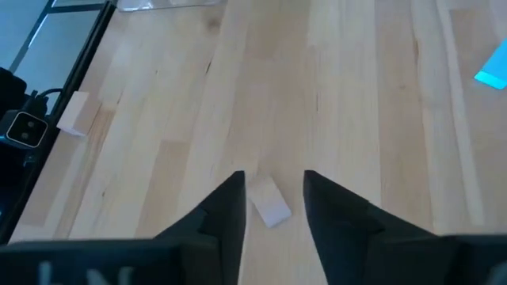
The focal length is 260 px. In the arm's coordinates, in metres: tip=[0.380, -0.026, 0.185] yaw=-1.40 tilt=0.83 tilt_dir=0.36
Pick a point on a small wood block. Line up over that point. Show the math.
Small wood block: pixel (81, 110)
Spot straight below the gripper: (297, 236)
Offset right in the image ≈ -0.309 m
Offset up in the image ≈ 0.181 m
Image right, in the arm's axes = (cos(yaw), sin(yaw)) = (cos(-1.40), sin(-1.40)) = (0.170, -0.985)
Image up, in the arm's axes = (-sin(yaw), cos(yaw)) = (0.985, 0.170)
Move = offset right * image right + offset up * image up = -0.309 * (0.170, -0.985) + 0.181 * (0.985, 0.170) = (0.126, 0.335) m
New position = tip + move = (0.380, -0.026) + (0.126, 0.335) = (0.506, 0.309) m
Length of the move = sqrt(0.126^2 + 0.335^2) = 0.358 m
Lined up before moving (within 0.02 m)? 0.358 >= 0.02, so no
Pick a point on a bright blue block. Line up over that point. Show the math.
Bright blue block: pixel (492, 75)
Spot straight below the gripper: (297, 236)
Offset right in the image ≈ 0.236 m
Offset up in the image ≈ 0.169 m
Image right, in the arm's axes = (cos(yaw), sin(yaw)) = (cos(-1.40), sin(-1.40)) = (0.170, -0.985)
Image up, in the arm's axes = (-sin(yaw), cos(yaw)) = (0.985, 0.170)
Move = offset right * image right + offset up * image up = 0.236 * (0.170, -0.985) + 0.169 * (0.985, 0.170) = (0.207, -0.204) m
New position = tip + move = (0.380, -0.026) + (0.207, -0.204) = (0.587, -0.230) m
Length of the move = sqrt(0.207^2 + (-0.204)^2) = 0.291 m
Lined up before moving (within 0.02 m)? 0.291 >= 0.02, so no
